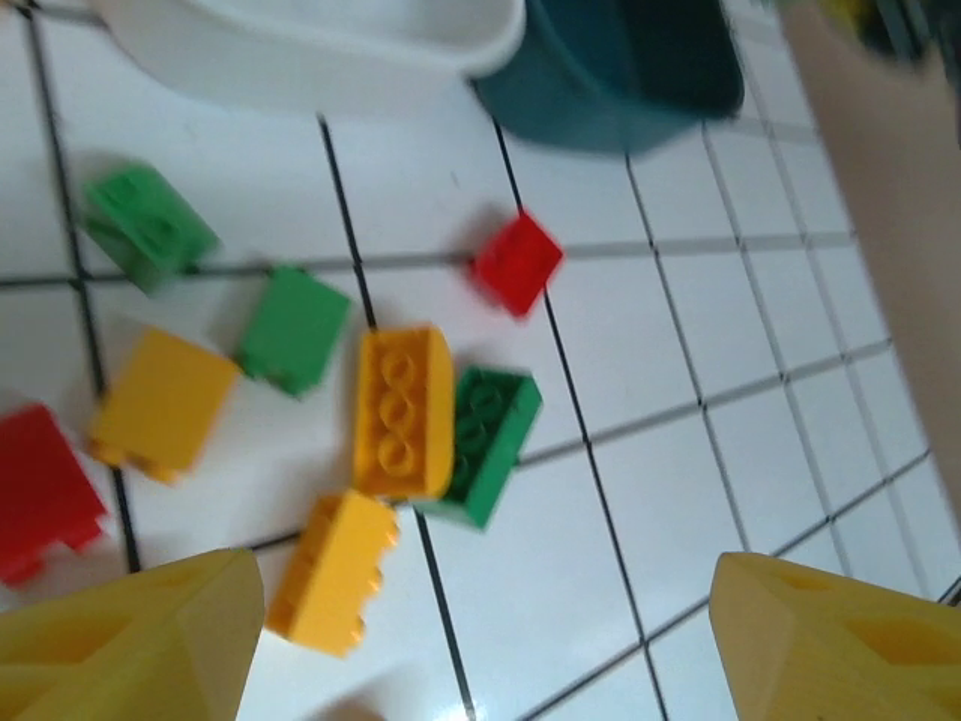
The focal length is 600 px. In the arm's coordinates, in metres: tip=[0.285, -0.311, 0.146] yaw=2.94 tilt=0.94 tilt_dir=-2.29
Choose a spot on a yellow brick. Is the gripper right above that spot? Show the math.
Yellow brick: at (401, 410)
Where the gripper would land: (258, 569)
Offset right in the image ≈ 0.041 m
Offset up in the image ≈ 0.057 m
Image right, in the arm's axes = (cos(yaw), sin(yaw)) = (cos(2.94), sin(2.94)) = (-0.980, 0.200)
Image up, in the arm's axes = (-sin(yaw), cos(yaw)) = (-0.200, -0.980)
Move = offset right × image right + offset up × image up = 0.041 × (-0.980, 0.200) + 0.057 × (-0.200, -0.980) = (-0.052, -0.048) m
Goal = tip + move = (0.285, -0.311) + (-0.052, -0.048) = (0.233, -0.359) m
Distance to move = √((-0.052)² + (-0.048)²) = 0.071 m
Lined up (within 0.02 m)? 0.071 ≥ 0.02, so no
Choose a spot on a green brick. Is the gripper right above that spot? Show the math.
Green brick: at (484, 443)
Where the gripper would land: (258, 569)
Offset right in the image ≈ 0.072 m
Offset up in the image ≈ 0.046 m
Image right, in the arm's axes = (cos(yaw), sin(yaw)) = (cos(2.94), sin(2.94)) = (-0.980, 0.200)
Image up, in the arm's axes = (-sin(yaw), cos(yaw)) = (-0.200, -0.980)
Move = offset right × image right + offset up × image up = 0.072 × (-0.980, 0.200) + 0.046 × (-0.200, -0.980) = (-0.080, -0.031) m
Goal = tip + move = (0.285, -0.311) + (-0.080, -0.031) = (0.205, -0.342) m
Distance to move = √((-0.080)² + (-0.031)²) = 0.086 m
Lined up (within 0.02 m)? 0.086 ≥ 0.02, so no
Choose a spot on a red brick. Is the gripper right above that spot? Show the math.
Red brick: at (517, 262)
Where the gripper would land: (258, 569)
Offset right in the image ≈ 0.092 m
Offset up in the image ≈ 0.132 m
Image right, in the arm's axes = (cos(yaw), sin(yaw)) = (cos(2.94), sin(2.94)) = (-0.980, 0.200)
Image up, in the arm's axes = (-sin(yaw), cos(yaw)) = (-0.200, -0.980)
Move = offset right × image right + offset up × image up = 0.092 × (-0.980, 0.200) + 0.132 × (-0.200, -0.980) = (-0.117, -0.111) m
Goal = tip + move = (0.285, -0.311) + (-0.117, -0.111) = (0.168, -0.422) m
Distance to move = √((-0.117)² + (-0.111)²) = 0.161 m
Lined up (within 0.02 m)? 0.161 ≥ 0.02, so no
